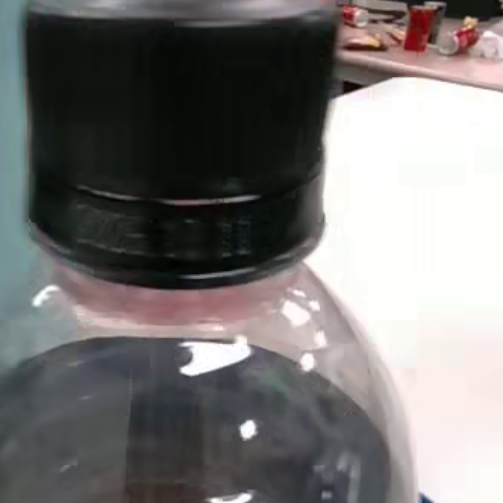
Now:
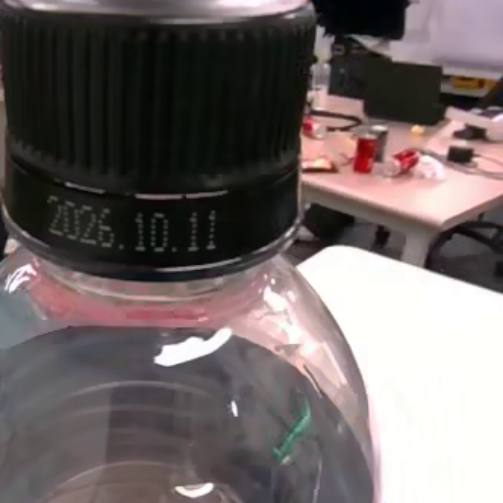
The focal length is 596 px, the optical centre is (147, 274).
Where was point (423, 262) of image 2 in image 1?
hidden
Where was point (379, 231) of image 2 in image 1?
hidden
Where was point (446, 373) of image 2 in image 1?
out of view
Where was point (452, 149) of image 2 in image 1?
out of view
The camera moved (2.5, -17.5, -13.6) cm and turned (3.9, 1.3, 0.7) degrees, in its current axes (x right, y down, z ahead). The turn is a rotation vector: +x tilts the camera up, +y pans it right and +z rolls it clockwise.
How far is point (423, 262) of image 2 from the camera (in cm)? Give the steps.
Same point in image 1: hidden, so can't triangulate
Estimated depth ≈ 144.0 cm
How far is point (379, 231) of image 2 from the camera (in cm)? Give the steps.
Same point in image 1: hidden, so can't triangulate
Estimated depth ≈ 307.8 cm
